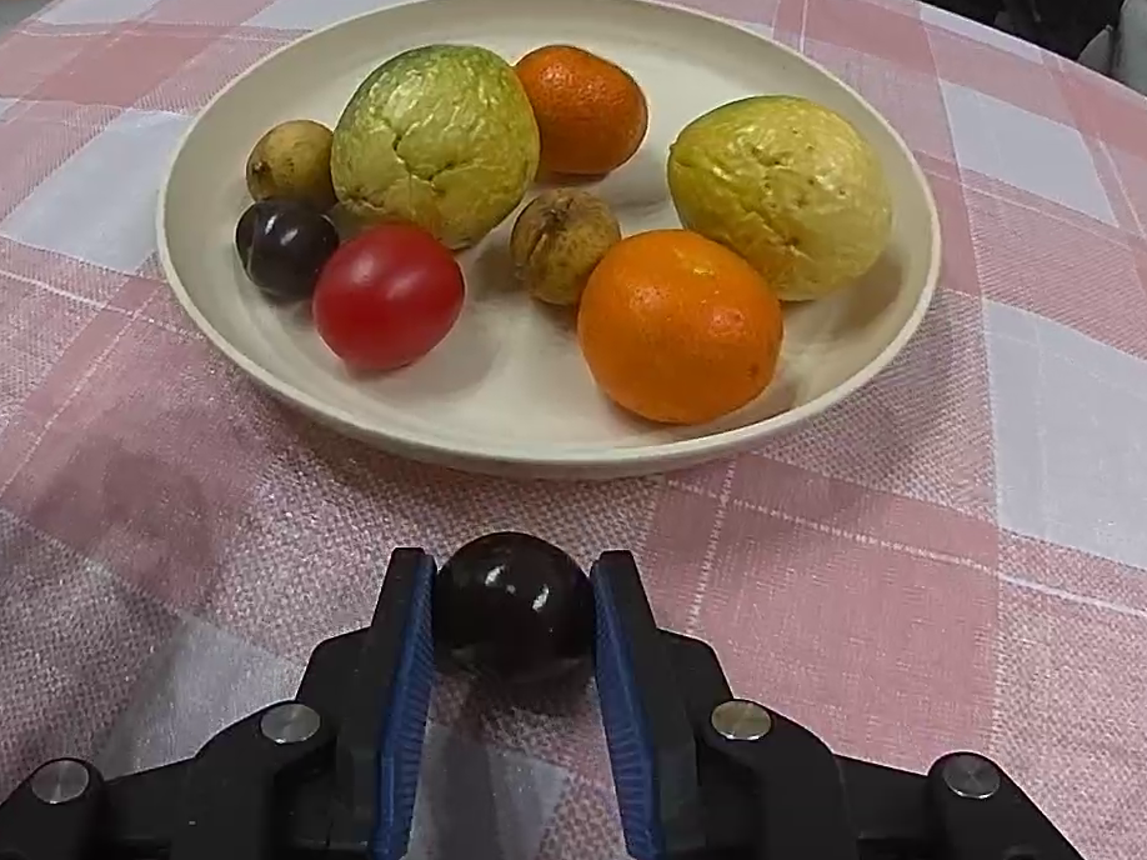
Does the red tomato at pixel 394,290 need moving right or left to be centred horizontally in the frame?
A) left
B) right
B
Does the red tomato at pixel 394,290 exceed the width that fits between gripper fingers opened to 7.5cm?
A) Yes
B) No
B
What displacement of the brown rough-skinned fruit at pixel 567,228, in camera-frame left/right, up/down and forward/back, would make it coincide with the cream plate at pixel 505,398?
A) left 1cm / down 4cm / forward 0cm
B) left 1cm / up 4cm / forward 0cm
A
